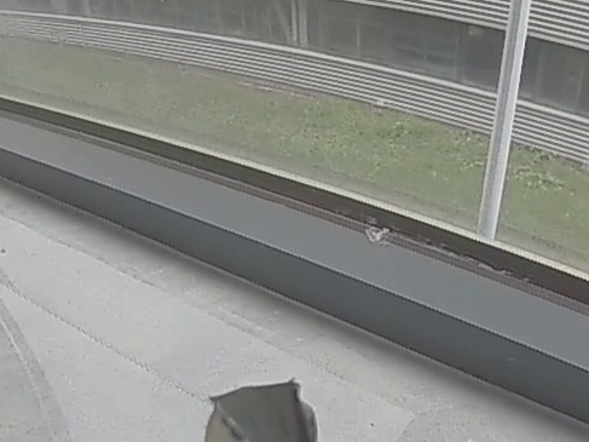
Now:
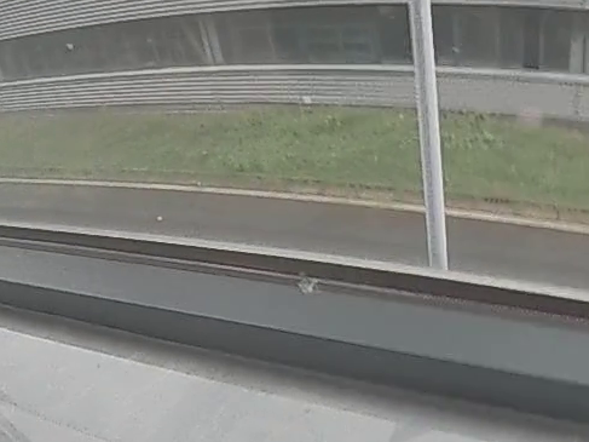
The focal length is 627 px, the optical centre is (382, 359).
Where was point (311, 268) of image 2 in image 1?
[383, 218]
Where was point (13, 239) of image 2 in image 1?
[66, 128]
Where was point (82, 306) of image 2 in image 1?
[122, 208]
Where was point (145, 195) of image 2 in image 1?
[221, 105]
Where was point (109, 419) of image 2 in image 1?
[121, 329]
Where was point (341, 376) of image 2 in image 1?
[392, 341]
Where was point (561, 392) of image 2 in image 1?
out of view
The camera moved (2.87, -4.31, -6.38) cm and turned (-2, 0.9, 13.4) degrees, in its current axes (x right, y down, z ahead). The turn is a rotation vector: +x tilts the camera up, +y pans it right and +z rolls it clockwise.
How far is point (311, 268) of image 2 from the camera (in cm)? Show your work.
In image 1: (383, 218)
Lens distortion: small
Corrected for the turn = (383, 218) rotated by (2, -0.9, -13.4) degrees = (338, 200)
Parallax in y = 200 - 268 = -68 px
Pixels from centre = 200 - 359 = -159 px
Depth = (focal length * move down - pixels from centre * move ahead) / parallax = (627 * (-4.31) - (-159) * (-6.38)) / (-68) = (-2702.37 - 1014.42) / (-68) = -3716.79 / (-68) = 54.7 cm
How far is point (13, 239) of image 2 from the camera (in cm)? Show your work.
In image 1: (66, 128)
Lens distortion: too large to triangulate
Depth by eye: about 67.5 cm
